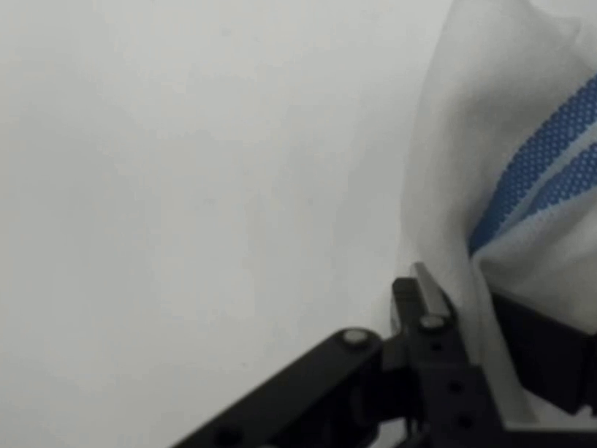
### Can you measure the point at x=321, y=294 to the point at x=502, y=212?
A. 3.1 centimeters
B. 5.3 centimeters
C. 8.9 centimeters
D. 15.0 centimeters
D

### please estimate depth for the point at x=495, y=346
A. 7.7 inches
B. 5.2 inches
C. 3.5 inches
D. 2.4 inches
B

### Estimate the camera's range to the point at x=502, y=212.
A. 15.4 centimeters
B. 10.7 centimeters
A

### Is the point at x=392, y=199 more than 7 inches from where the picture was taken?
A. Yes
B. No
A

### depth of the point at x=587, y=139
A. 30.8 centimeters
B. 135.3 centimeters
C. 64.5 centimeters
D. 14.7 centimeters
D

